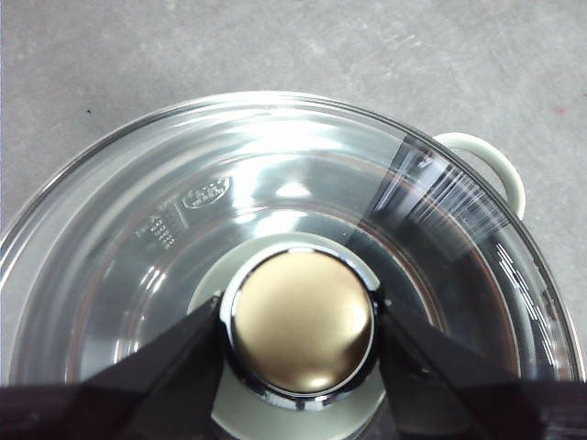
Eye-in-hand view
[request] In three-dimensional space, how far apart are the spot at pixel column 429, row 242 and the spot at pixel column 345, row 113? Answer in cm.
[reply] 6.9 cm
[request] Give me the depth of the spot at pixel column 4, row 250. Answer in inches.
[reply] 5.9 in
